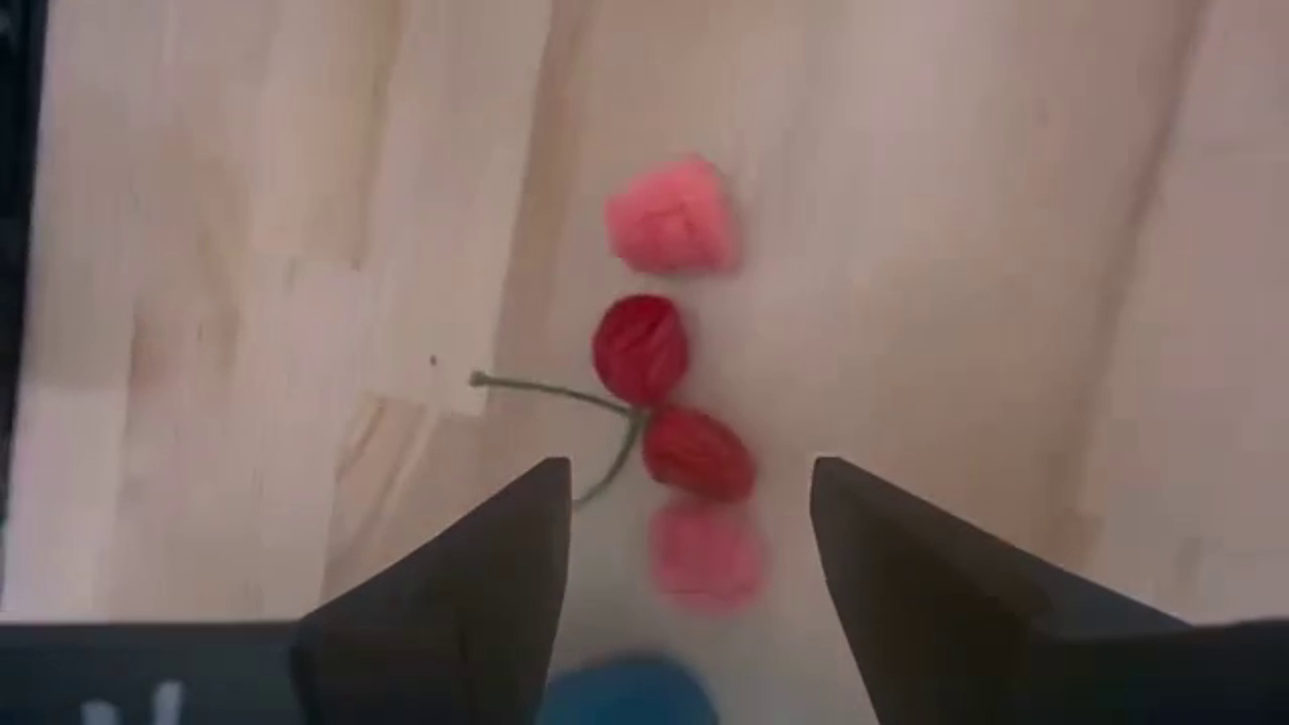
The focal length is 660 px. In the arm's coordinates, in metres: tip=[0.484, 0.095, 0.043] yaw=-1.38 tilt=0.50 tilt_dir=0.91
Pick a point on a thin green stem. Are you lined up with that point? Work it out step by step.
Thin green stem: at (480, 381)
Going straight down, the gripper lands at: (745, 450)
Error right in the picture ~ -0.072 m
Error up in the picture ~ 0.015 m
Picture right, in the arm's axes = (cos(yaw), sin(yaw)) = (cos(-1.38), sin(-1.38)) = (0.190, -0.982)
Picture up, in the arm's axes = (-sin(yaw), cos(yaw)) = (0.982, 0.190)
Move = error right * picture right + error up * picture up = -0.072 * (0.190, -0.982) + 0.015 * (0.982, 0.190) = (0.001, 0.074) m
Goal = tip + move = (0.484, 0.095) + (0.001, 0.074) = (0.485, 0.169) m
Length of the move = sqrt(0.001**2 + 0.074**2) = 0.074 m
Lined up (within 0.02 m)? 0.074 >= 0.02, so no
